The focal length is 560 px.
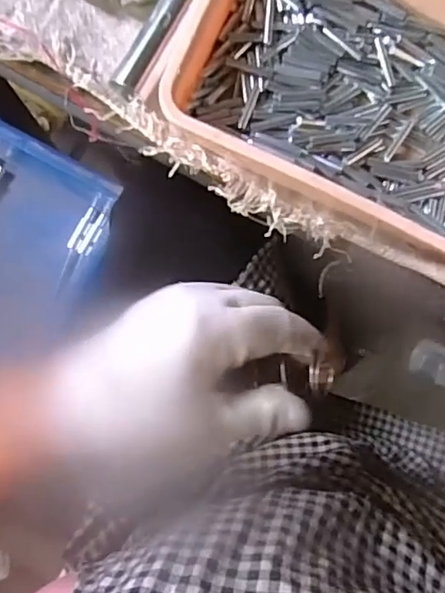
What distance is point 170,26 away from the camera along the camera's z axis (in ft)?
1.008

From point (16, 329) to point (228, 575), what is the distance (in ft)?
1.679

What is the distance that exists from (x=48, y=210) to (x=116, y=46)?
35.2 cm

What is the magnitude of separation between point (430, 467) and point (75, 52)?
1.614 feet

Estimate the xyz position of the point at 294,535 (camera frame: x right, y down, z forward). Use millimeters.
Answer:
(34, 113, 263)

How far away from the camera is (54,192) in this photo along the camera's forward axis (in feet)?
2.112

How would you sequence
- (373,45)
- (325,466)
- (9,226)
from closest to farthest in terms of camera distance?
1. (373,45)
2. (325,466)
3. (9,226)

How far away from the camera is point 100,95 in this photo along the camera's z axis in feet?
1.051

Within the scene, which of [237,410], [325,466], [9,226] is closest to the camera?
[237,410]

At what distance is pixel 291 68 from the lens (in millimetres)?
318

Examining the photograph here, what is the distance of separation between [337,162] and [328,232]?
0.132ft

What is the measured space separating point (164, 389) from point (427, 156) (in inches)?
8.32

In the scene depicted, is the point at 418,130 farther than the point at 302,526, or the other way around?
the point at 418,130

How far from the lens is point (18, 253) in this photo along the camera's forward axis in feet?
2.162

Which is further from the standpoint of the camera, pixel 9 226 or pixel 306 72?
pixel 9 226

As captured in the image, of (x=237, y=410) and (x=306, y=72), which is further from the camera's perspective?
(x=306, y=72)

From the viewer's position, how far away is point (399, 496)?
0.417 metres

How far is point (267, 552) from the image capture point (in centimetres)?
24.9

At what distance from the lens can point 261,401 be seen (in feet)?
0.848

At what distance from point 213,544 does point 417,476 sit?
36.4 cm

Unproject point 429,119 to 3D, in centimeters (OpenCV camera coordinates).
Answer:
(12.6, -10.8, 32.7)

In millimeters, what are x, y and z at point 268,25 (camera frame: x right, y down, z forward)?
(27, -156, 312)

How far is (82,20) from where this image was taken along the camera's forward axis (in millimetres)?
327
